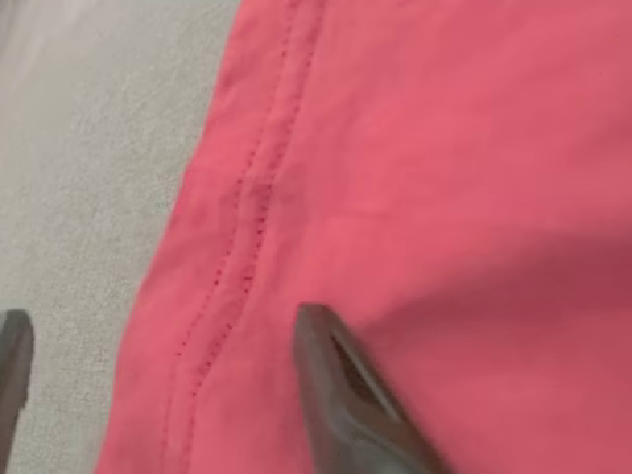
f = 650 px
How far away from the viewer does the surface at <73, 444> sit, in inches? About 7.9 in.
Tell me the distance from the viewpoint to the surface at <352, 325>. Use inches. Approximately 3.7 in.
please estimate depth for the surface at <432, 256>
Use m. Close to 0.088 m.
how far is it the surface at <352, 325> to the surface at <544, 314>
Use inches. Roughly 0.9 in.
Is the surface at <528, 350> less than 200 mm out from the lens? Yep.
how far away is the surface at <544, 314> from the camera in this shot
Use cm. 8.2 cm or so.
